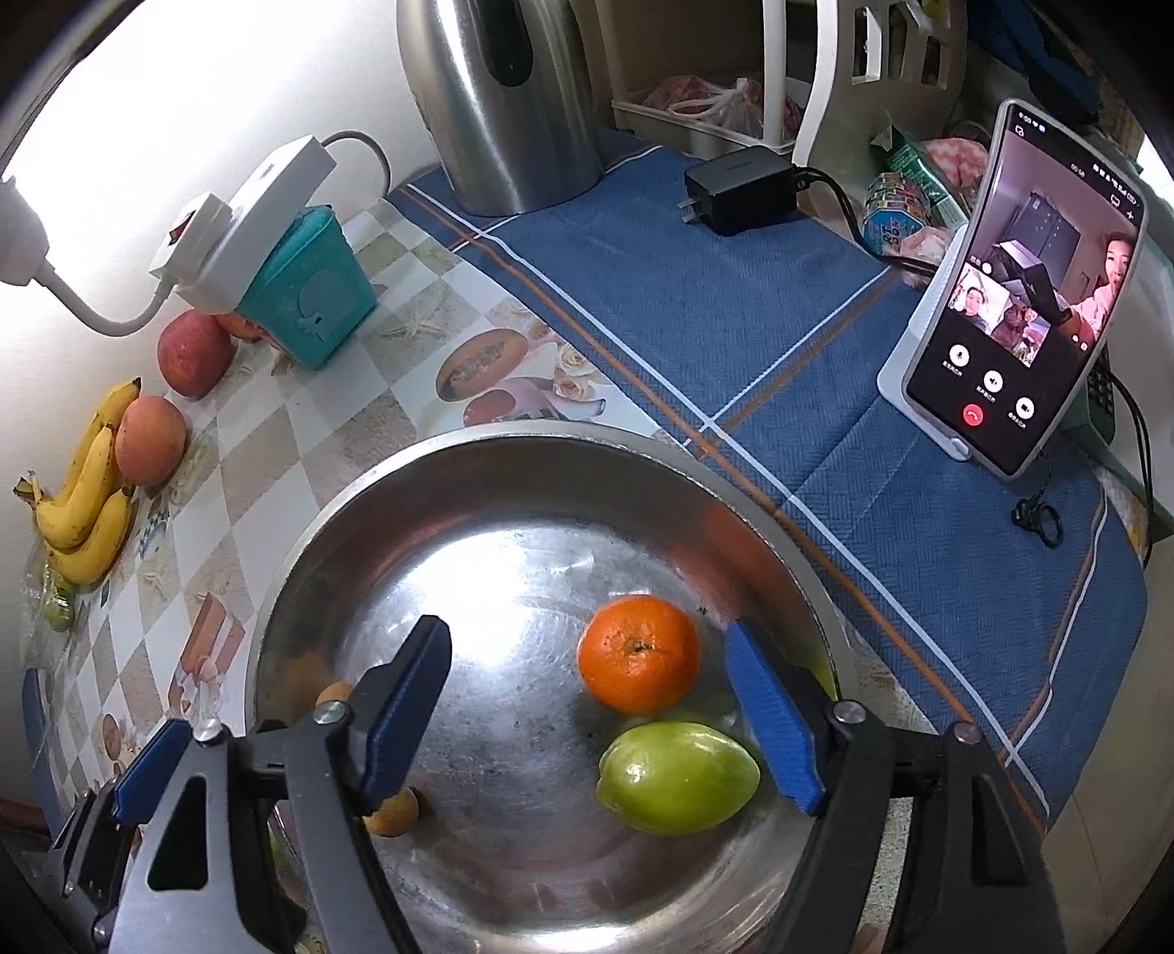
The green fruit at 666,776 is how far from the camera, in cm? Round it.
11 centimeters.
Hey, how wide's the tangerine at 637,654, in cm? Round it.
4 centimeters.
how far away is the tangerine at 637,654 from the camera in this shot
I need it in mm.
129 millimeters.
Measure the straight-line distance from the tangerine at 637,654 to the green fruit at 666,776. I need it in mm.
39 millimeters.
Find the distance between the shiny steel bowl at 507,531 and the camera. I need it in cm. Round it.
18 centimeters.
